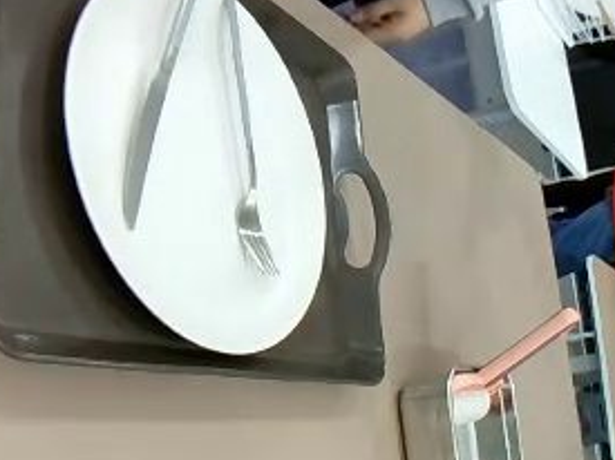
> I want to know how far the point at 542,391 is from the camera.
109.7 cm.
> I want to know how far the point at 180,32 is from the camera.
49.4 cm.
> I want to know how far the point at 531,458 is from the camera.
99.5 cm.
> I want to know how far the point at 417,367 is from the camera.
75.8 cm.
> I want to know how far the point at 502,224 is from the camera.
108.9 cm.
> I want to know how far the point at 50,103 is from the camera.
43.1 cm.
